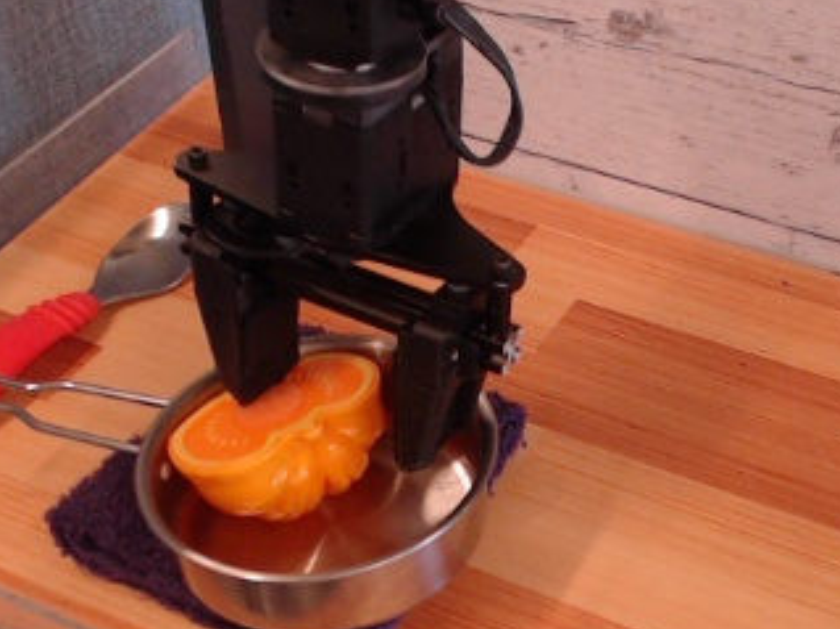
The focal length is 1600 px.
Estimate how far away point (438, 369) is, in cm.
40.3
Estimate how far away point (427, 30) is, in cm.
39.6
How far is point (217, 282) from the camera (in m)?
0.425
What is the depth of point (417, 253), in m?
0.396
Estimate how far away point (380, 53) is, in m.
0.369
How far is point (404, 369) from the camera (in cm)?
40.8
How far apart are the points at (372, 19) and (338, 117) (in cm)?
2.6
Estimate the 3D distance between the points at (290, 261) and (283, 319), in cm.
3.4
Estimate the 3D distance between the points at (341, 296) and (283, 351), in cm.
4.7
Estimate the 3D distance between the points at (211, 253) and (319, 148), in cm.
5.2
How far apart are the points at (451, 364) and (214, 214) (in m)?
0.079
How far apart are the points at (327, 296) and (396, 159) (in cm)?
4.6
